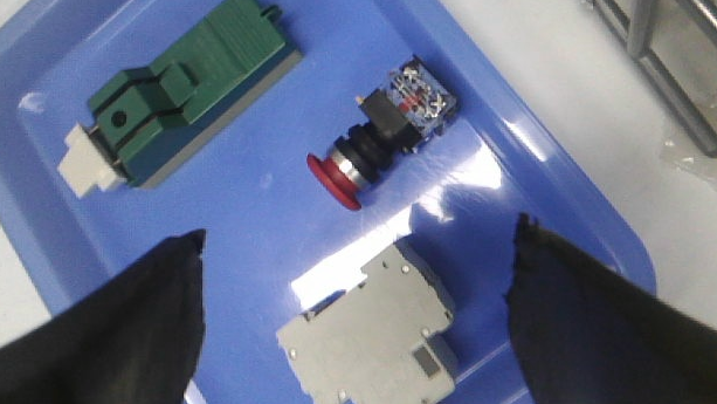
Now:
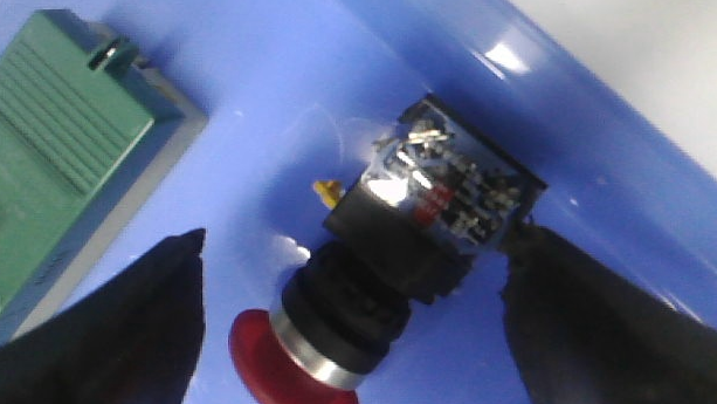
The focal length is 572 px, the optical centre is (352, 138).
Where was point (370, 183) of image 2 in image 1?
[383, 90]
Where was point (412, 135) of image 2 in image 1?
[404, 72]
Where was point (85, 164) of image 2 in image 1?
[249, 58]
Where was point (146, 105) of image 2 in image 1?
[282, 36]
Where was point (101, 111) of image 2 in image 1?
[262, 36]
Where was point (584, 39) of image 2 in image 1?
[497, 48]
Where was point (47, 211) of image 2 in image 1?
[225, 78]
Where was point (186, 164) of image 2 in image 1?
[288, 78]
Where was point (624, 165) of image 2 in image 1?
[494, 95]
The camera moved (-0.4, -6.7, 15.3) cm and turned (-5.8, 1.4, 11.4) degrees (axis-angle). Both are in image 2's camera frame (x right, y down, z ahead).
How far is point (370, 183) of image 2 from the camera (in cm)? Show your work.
In image 1: (383, 90)
Lens distortion: small
With the camera's turn undone = (383, 90) rotated by (5.8, -1.4, -11.4) degrees = (353, 28)
Shift in y = 28 - 183 = -155 px
Pixels from centre = 28 - 138 = -110 px
Depth = (focal length * move down - pixels from centre * move ahead) / shift = (572 * (-6.7) - (-110) * 15.3) / (-155) = (-3832.4 - (-1683)) / (-155) = -2149.4 / (-155) = 13.9 cm
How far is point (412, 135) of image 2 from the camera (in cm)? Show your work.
In image 1: (404, 72)
Lens distortion: small
With the camera's turn undone = (404, 72) rotated by (5.8, -1.4, -11.4) degrees = (371, 5)
Shift in y = 5 - 135 = -130 px
Pixels from centre = 5 - 138 = -133 px
Depth = (focal length * move down - pixels from centre * move ahead) / shift = (572 * (-6.7) - (-133) * 15.3) / (-130) = (-3832.4 - (-2034.9)) / (-130) = -1797.5 / (-130) = 13.8 cm
